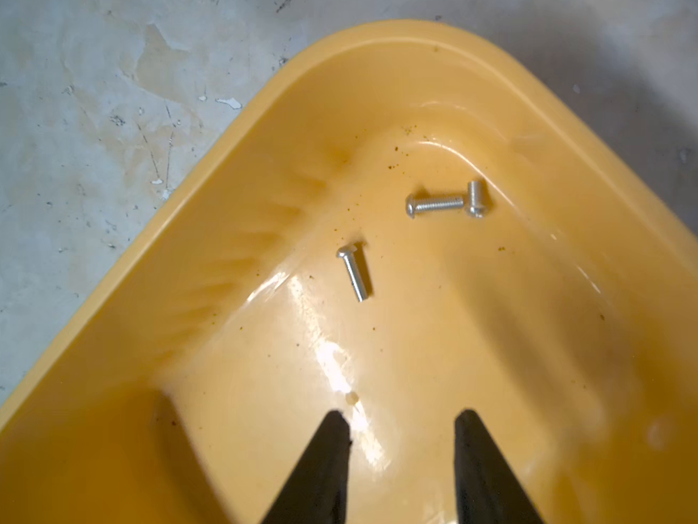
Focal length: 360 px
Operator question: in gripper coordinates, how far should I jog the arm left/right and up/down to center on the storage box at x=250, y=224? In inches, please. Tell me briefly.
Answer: Move the gripper 2.2 inches left and 1.1 inches up.
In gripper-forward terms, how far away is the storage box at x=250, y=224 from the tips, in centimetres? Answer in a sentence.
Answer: In the gripper's forward direction, the gap from the tips to the storage box at x=250, y=224 measures 6.3 centimetres.
